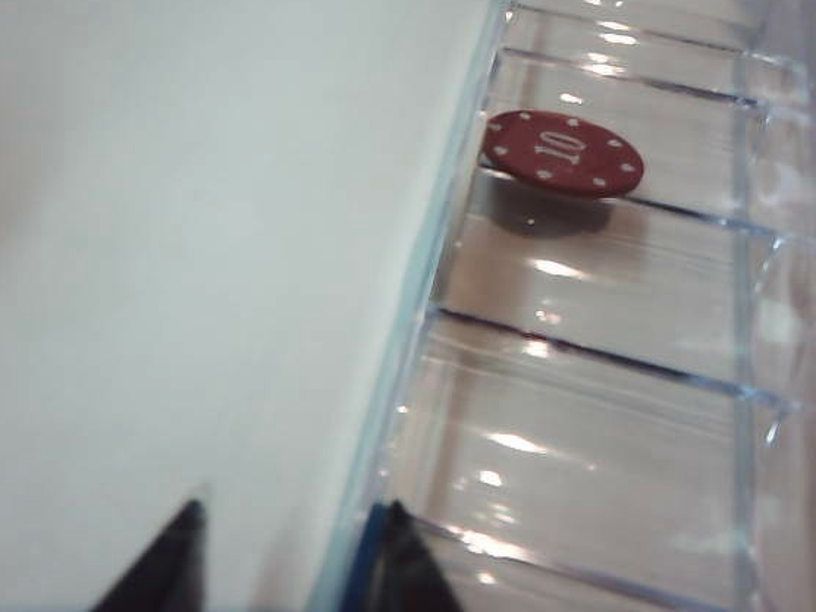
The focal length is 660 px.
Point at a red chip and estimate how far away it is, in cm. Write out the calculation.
Position in the image: (559, 153)
Opposite edges: (485, 134), (641, 173)
Size in the image = √((641 - 485)² + (173 - 134)²) = 161 px
Actual size ≈ 3.7 cm
Depth = focal length · actual size / size in the image = 660 · 3.7 / 161 = 15.2 cm
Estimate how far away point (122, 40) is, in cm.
19.6
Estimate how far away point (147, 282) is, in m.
0.154
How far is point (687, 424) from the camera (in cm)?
13.8
